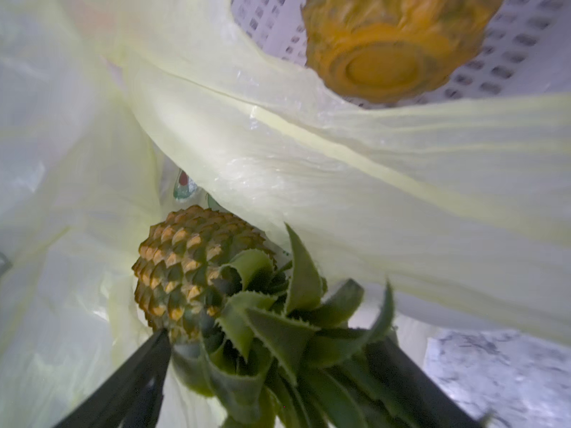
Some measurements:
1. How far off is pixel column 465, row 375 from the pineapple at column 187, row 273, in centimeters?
Close to 18.0 cm.
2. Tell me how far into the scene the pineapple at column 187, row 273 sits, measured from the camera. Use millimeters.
130 mm or so.
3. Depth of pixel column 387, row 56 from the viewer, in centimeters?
I'd say 12.9 cm.
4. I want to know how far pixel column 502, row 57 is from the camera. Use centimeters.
15.9 cm or so.
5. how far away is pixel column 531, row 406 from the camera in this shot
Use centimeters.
Roughly 14.7 cm.
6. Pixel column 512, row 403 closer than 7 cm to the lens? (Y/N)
N
